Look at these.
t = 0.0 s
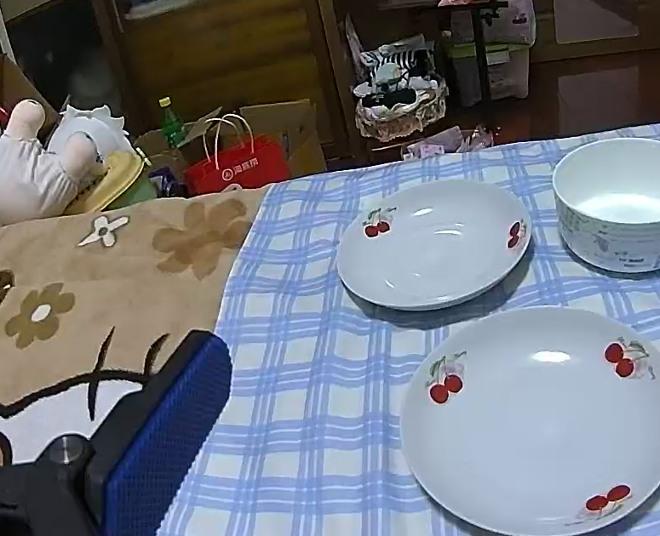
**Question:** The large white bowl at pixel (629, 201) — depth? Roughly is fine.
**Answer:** 47 cm

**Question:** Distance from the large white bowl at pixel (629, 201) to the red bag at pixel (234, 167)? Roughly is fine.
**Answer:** 91 cm

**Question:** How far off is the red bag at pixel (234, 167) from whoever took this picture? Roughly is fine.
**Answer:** 119 cm

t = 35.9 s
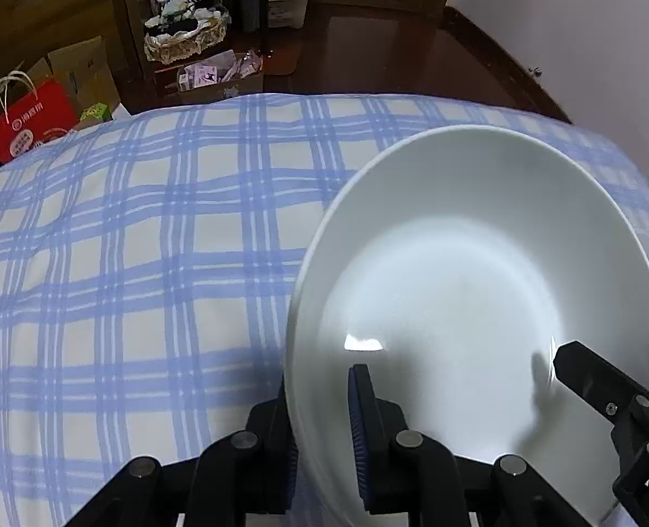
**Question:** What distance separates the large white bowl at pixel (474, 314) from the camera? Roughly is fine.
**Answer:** 14 cm

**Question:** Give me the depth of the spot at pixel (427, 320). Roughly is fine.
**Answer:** 14 cm

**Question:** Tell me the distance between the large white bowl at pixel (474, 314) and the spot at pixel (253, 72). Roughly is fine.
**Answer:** 91 cm

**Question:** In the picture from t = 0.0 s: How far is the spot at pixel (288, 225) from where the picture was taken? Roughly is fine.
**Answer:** 61 cm

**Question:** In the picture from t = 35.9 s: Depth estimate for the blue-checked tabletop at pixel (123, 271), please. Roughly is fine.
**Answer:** 18 cm

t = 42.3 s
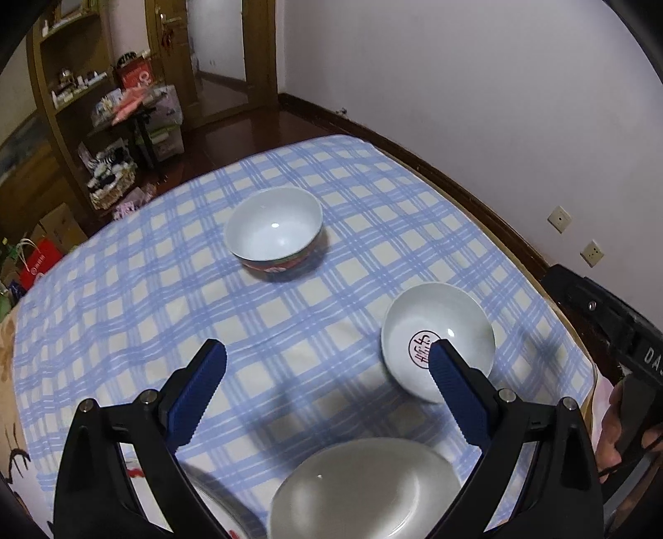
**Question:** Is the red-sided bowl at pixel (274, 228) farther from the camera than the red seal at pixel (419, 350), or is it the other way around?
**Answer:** The red-sided bowl

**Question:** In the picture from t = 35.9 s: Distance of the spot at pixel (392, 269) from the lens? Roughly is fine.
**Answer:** 14 cm

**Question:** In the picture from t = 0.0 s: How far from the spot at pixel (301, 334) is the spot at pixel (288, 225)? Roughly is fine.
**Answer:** 18 cm

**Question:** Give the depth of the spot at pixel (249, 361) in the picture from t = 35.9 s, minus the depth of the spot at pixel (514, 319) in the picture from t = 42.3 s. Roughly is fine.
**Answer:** -11 cm

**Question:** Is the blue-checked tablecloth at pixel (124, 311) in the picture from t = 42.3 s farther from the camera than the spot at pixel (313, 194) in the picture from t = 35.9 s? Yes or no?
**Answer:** Yes

